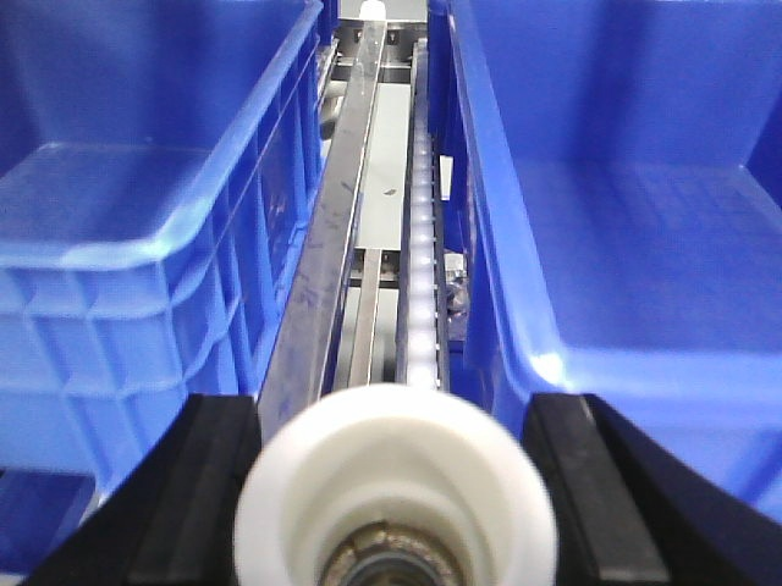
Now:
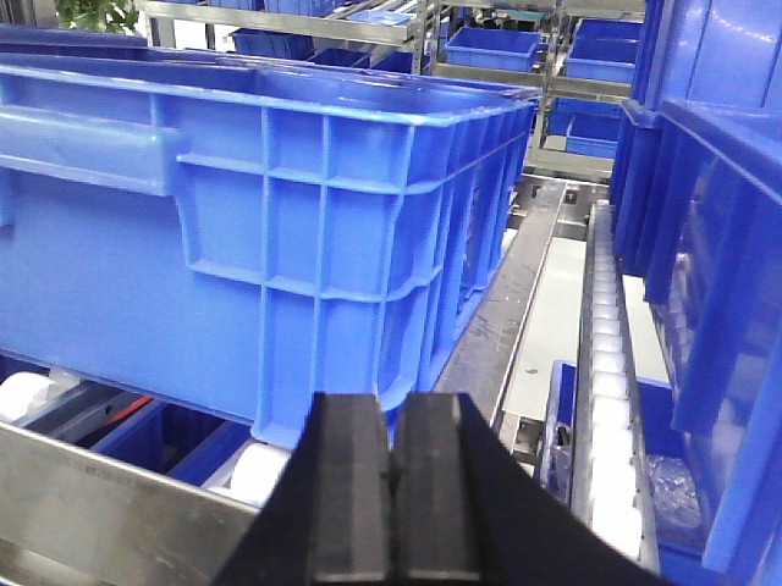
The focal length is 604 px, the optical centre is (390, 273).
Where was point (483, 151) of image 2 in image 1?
[262, 148]
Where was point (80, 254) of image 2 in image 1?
out of view
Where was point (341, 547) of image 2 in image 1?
on the gripper
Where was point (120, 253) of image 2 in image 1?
out of view
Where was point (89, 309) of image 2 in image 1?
out of view
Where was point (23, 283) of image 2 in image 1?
out of view
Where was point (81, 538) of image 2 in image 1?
out of view
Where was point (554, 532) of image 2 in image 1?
on the gripper
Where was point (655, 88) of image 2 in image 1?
out of view
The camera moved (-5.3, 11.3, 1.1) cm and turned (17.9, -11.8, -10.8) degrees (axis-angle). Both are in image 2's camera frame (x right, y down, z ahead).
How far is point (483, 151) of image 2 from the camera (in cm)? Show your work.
In image 1: (262, 148)
Lens distortion: small
Without the rotation = (262, 148) rotated by (-17.9, 11.8, 10.8) degrees = (397, 329)
Shift in y = 329 - 151 = 178 px
Pixels from centre = 329 - 273 = 56 px
Depth = (focal length · move down - pixels from centre · move ahead) / shift = (604 · 11.3 - 56 · 1.1) / 178 = (6825.2 - 61.6) / 178 = 6763.6 / 178 = 38.0 cm
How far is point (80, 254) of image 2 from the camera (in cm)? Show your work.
In image 1: out of view, so can't triangulate
Depth by eye ≈ 30.0 cm
